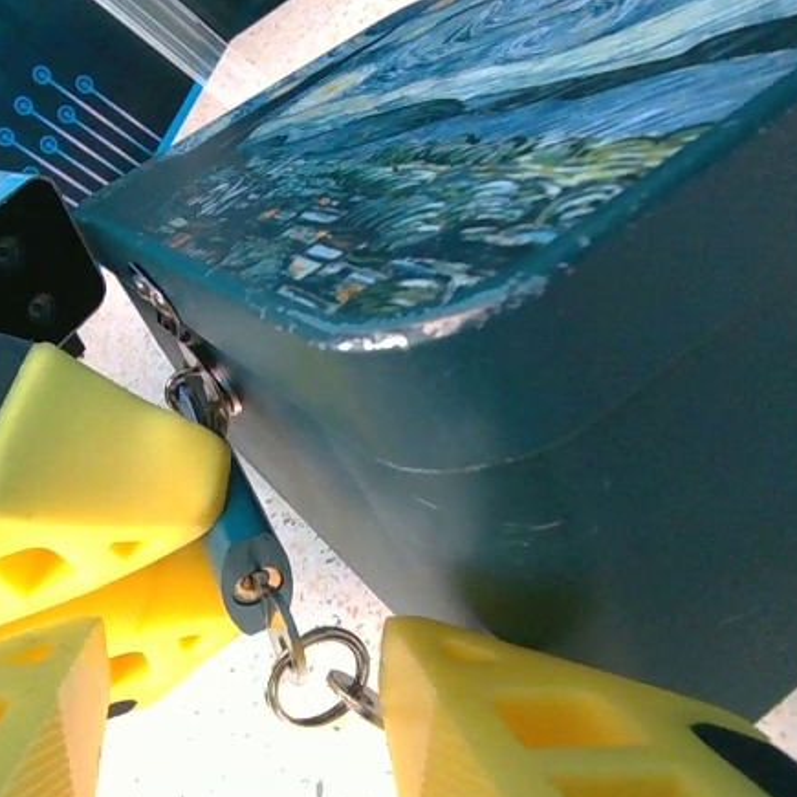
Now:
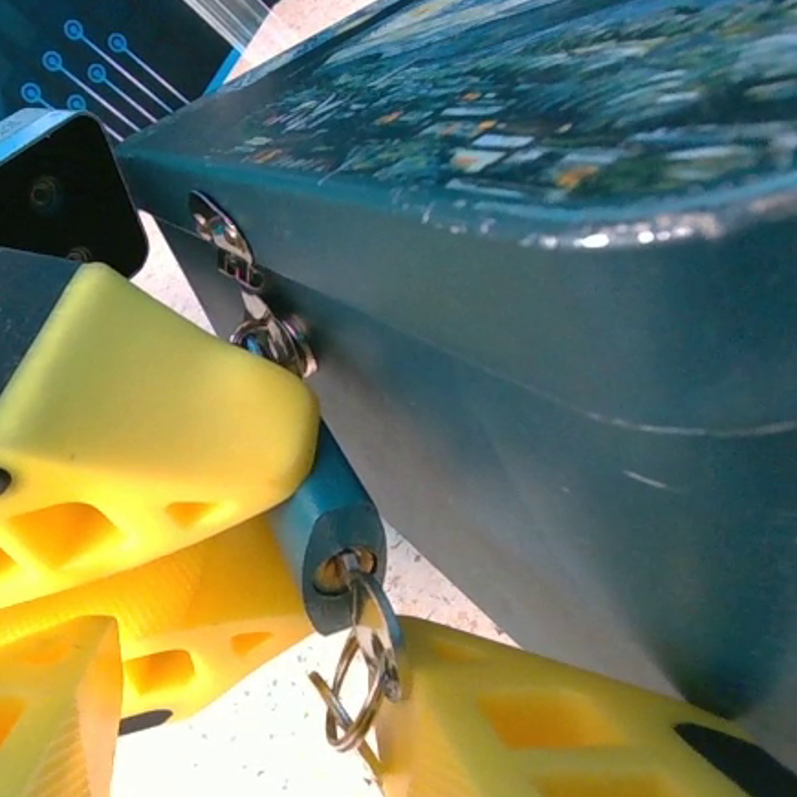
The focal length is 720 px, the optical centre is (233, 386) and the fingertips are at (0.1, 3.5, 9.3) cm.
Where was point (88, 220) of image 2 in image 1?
[49, 270]
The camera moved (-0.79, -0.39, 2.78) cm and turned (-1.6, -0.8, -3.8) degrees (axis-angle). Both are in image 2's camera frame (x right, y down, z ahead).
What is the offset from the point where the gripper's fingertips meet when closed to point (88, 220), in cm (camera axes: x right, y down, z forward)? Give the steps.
Match in image 1: (49, 270)
Lens distortion: too large to triangulate
Depth ≈ 16.7 cm
Right of the camera = (x − centre x) × depth / focal length = (88 − 233) × 16.7 / 720 = -3.4 cm
Down from the camera = (y − centre y) × depth / focal length = (220 − 386) × 16.7 / 720 = -3.9 cm
From the fingertips = (right, down, depth) − fingertips = (-3.4, -3.9, 16.7) − (0.1, 3.5, 9.3) = (-3.5, -7.4, 7.4) cm
Between the fingers? no
